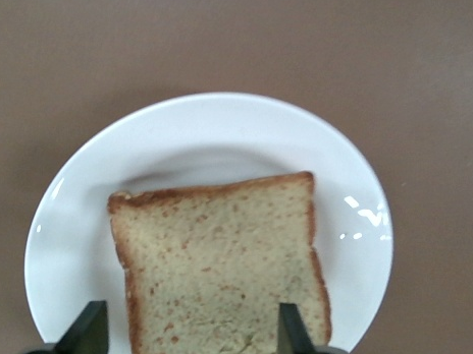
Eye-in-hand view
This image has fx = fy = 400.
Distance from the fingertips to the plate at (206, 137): 10.3 cm.
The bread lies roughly 4.1 cm from the fingertips.
